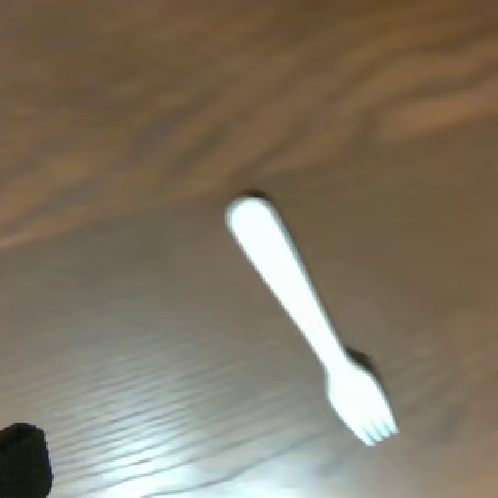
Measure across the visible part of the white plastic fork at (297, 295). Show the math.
Real span ≈ 16.2 cm
Endpoints: (240, 197), (381, 439)
Span in pixels = √((381 - 240)² + (439 - 197)²) = 280 px
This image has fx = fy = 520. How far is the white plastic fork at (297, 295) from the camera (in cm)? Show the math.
Depth = focal length · real span / span in pixels = 520 · 16.2 / 280 = 30.1 cm
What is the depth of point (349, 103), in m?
0.273
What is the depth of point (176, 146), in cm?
27.4
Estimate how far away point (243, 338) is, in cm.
29.2
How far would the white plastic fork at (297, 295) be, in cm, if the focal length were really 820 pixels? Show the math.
Depth = focal length · real span / span in pixels = 820 · 16.2 / 280 = 47.4 cm
